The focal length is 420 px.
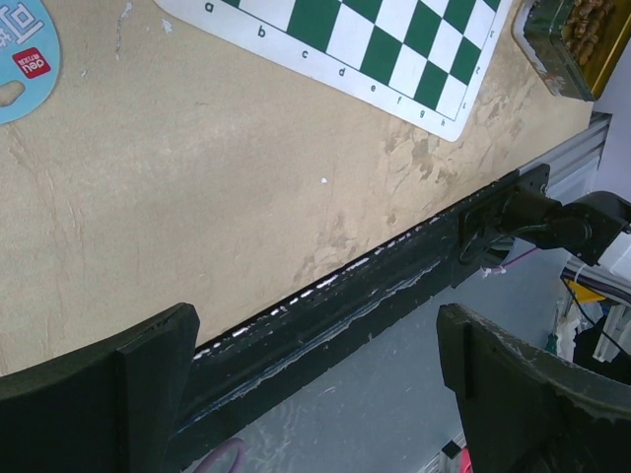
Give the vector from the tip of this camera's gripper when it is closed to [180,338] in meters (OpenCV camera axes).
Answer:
(-0.044, 0.005, -0.015)

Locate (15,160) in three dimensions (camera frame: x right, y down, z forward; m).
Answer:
(-0.158, -0.040, 0.233)

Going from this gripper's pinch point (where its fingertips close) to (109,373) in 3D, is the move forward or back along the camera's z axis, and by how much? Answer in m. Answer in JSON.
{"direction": "back", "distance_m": 0.054}

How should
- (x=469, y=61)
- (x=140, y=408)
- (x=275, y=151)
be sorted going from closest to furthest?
(x=140, y=408) → (x=275, y=151) → (x=469, y=61)

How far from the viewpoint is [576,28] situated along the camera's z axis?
49.9 cm

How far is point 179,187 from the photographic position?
11.50 inches

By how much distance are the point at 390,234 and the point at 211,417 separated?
248mm

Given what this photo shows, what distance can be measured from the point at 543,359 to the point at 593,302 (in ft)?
3.04

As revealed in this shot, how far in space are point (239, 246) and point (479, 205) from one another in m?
0.32

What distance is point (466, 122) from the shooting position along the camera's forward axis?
45.4 centimetres

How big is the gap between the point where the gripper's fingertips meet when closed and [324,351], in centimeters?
31.1

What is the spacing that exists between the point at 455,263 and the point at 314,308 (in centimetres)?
22.2

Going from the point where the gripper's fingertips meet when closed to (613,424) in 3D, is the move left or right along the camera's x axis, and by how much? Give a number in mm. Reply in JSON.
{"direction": "right", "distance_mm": 38}

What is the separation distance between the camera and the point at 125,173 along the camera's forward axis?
0.27 m

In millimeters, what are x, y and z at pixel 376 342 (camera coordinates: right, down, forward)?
(72, 125, 497)

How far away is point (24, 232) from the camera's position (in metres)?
0.25

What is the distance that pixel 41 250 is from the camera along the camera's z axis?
0.26m

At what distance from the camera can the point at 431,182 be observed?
1.500ft

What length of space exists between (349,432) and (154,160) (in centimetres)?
42.6

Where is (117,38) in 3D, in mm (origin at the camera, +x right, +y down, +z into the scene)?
(-108, -108, 238)

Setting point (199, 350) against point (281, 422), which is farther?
point (281, 422)

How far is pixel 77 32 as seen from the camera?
22.7cm

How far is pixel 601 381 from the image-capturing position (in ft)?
0.25

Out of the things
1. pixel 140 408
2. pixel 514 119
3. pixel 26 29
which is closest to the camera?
pixel 140 408

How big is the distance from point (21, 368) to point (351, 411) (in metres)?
0.36

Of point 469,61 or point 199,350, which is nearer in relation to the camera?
point 199,350

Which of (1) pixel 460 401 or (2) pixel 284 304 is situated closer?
(1) pixel 460 401
